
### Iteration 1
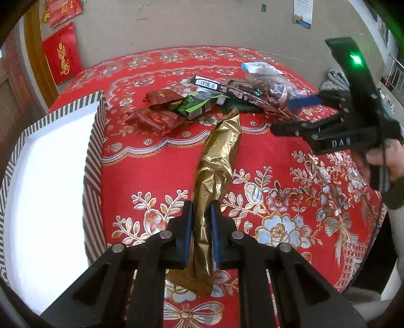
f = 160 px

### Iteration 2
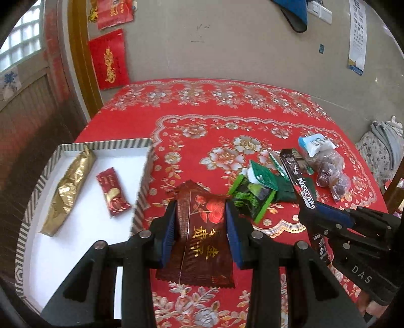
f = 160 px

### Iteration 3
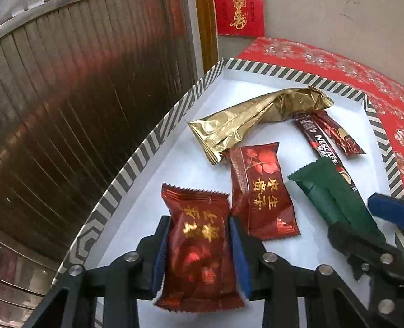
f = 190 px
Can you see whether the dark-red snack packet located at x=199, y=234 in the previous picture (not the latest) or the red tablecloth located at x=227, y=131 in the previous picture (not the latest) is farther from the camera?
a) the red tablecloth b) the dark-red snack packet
a
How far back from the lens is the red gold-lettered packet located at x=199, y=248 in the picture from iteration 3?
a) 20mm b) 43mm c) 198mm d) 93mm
d
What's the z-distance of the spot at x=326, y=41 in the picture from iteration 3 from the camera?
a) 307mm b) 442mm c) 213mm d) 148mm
b
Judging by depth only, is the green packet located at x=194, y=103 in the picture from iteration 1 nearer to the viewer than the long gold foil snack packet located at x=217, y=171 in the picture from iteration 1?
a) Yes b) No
b
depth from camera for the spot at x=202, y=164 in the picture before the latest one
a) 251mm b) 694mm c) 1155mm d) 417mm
a
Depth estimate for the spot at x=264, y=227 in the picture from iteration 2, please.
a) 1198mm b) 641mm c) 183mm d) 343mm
c
